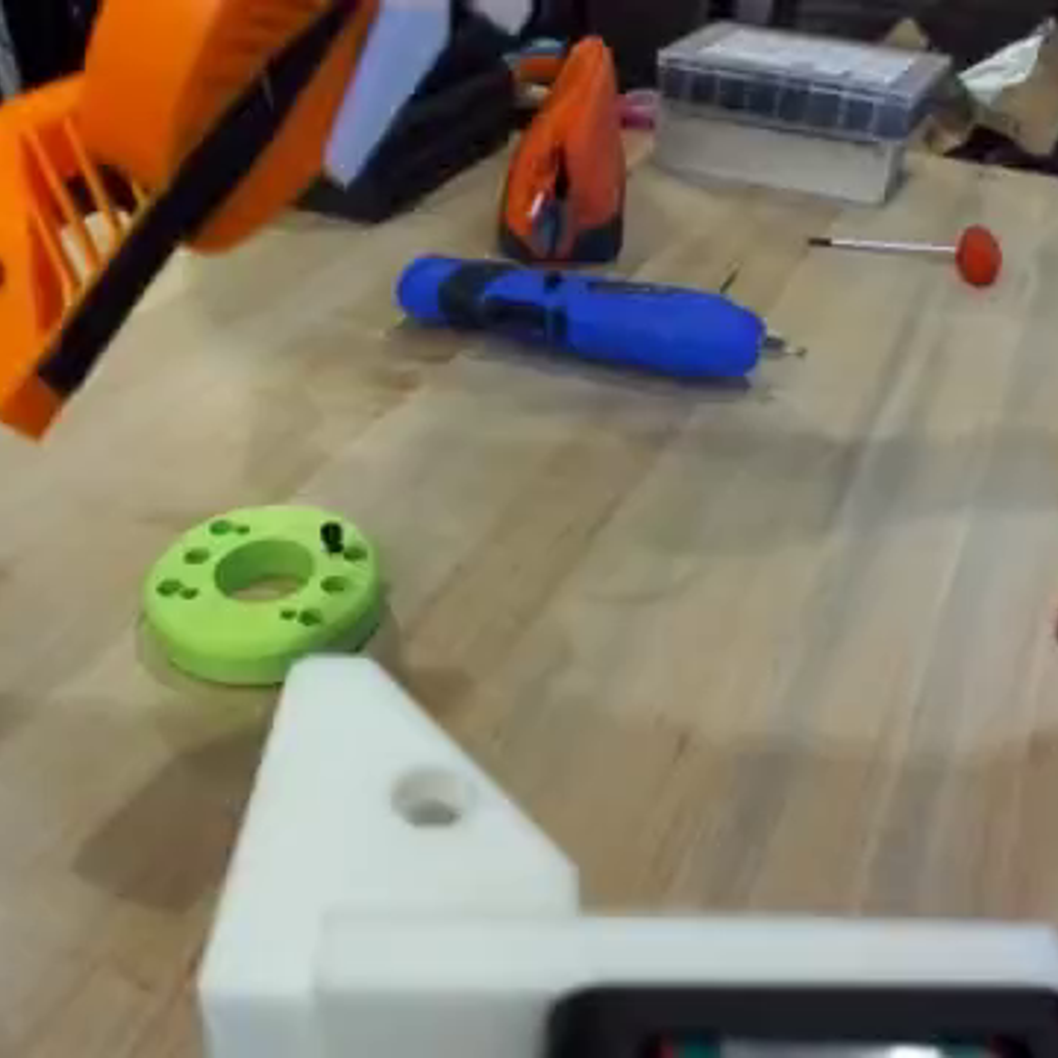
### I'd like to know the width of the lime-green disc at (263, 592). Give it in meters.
0.086

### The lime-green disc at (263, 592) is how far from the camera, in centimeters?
42.5

